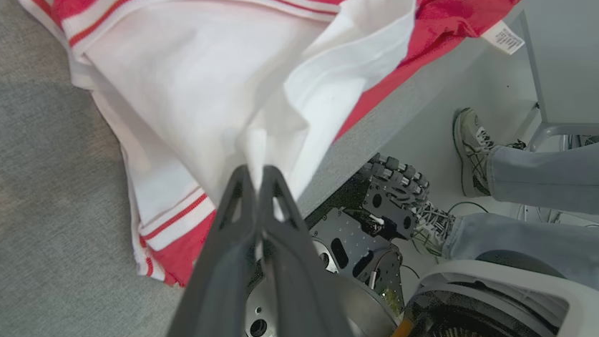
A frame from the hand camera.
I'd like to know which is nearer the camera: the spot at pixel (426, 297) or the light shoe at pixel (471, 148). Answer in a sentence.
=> The spot at pixel (426, 297) is closest.
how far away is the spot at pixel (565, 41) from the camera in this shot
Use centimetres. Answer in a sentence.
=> The depth is 110.3 cm.
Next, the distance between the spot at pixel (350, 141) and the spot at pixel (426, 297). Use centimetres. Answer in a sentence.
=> It comes to 20.4 cm.
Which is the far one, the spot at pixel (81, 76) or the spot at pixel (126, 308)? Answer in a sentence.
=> The spot at pixel (126, 308) is farther.
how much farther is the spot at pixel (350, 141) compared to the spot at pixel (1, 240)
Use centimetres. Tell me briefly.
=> Close to 15.9 cm.
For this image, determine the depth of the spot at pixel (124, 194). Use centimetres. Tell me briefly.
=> 18.1 cm, roughly.
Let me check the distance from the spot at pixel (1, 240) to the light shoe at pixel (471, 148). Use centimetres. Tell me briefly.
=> Somewhere around 109.5 cm.
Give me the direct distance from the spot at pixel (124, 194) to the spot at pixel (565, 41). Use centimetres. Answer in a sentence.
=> They're about 135.6 cm apart.
